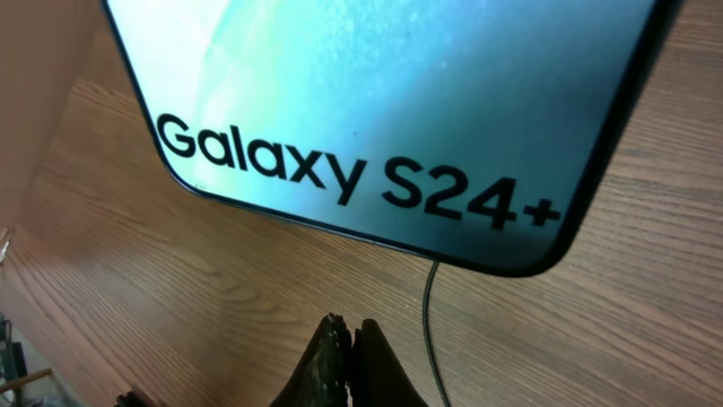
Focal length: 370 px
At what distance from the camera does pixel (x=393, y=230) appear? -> 59 millimetres
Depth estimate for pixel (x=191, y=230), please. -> 491 millimetres
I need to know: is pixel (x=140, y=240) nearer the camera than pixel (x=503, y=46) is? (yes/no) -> No
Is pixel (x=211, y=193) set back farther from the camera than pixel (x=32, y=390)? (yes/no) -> No
